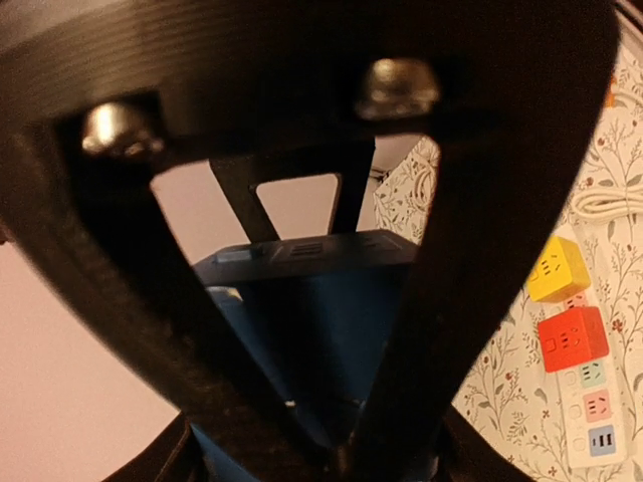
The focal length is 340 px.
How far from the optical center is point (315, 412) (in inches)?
2.75

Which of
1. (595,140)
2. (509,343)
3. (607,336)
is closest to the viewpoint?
(607,336)

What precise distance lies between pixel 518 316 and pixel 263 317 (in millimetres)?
490

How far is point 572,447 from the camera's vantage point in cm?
27.2

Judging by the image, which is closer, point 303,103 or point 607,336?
point 303,103

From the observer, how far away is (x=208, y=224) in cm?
72.6

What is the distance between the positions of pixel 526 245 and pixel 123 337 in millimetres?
44

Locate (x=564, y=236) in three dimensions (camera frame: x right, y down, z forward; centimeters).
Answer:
(33.3, 0.1, 38.4)

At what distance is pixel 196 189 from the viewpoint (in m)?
0.75

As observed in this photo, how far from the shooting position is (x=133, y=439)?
0.48 meters

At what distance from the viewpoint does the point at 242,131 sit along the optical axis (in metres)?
0.03

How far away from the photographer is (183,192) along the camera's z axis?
2.417 ft

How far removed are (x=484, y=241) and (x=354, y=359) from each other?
4.4cm

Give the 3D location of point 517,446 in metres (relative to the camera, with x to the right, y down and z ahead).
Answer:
(0.285, 0.301, 0.369)

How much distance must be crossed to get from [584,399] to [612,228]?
0.678 feet

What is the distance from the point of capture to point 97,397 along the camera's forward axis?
48.6 cm

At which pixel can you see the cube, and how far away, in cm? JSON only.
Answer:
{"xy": [312, 302], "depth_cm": 6.6}

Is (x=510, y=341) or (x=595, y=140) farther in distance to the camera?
(x=510, y=341)
